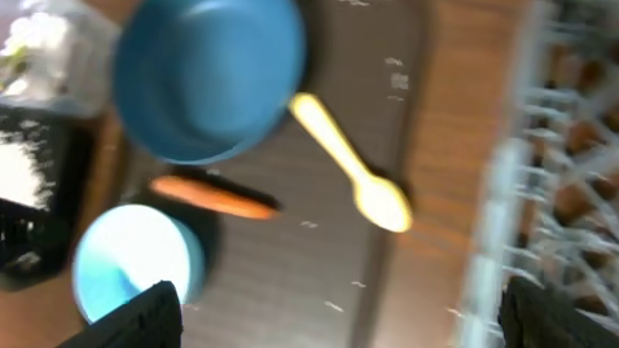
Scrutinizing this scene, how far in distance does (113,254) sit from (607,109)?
0.476 m

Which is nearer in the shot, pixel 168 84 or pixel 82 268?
pixel 82 268

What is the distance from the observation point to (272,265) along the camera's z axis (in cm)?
40.3

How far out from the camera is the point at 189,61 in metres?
0.451

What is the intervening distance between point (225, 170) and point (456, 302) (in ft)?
0.818

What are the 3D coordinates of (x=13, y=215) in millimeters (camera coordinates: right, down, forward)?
(-192, 27, 283)

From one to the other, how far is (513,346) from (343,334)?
0.317 m

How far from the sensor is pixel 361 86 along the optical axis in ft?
1.305

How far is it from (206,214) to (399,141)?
20.4 centimetres

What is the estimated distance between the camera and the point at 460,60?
374 millimetres

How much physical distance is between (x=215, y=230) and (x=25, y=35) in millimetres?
337

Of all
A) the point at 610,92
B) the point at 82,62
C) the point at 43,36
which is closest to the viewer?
the point at 610,92

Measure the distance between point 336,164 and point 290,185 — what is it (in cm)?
4.9

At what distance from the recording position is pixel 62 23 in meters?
0.417

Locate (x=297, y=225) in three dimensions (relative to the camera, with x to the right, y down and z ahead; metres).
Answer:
(-0.011, 0.049, 0.401)

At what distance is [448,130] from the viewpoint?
0.370 metres

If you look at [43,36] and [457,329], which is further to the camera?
[43,36]

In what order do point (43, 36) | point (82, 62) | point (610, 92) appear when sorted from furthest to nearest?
point (82, 62)
point (43, 36)
point (610, 92)

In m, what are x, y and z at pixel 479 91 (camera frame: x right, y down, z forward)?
(0.153, -0.074, 0.366)

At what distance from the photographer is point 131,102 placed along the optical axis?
430 millimetres

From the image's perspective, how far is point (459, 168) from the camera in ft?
1.193

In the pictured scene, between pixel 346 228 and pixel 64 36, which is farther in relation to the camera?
pixel 64 36

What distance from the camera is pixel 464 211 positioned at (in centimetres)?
35.9
